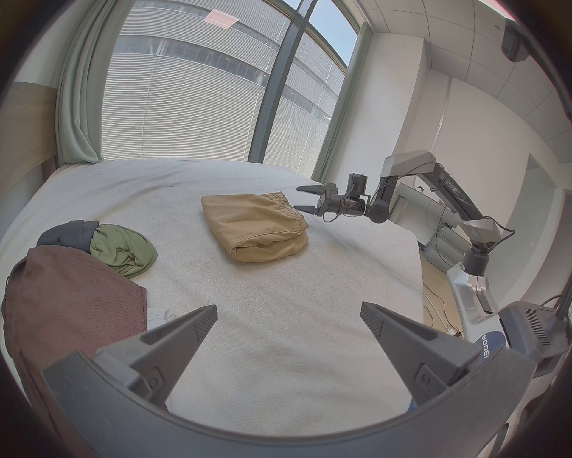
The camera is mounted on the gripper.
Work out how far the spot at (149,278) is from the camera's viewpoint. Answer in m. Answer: It's about 0.195 metres away.
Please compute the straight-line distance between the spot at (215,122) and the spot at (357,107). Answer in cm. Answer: Around 173.7 centimetres, point to point.
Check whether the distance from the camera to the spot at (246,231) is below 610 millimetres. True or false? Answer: True
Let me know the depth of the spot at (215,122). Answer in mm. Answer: Close to 1037 millimetres.
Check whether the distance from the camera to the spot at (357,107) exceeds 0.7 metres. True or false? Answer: True
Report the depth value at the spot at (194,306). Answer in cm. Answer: About 19.1 centimetres from the camera.
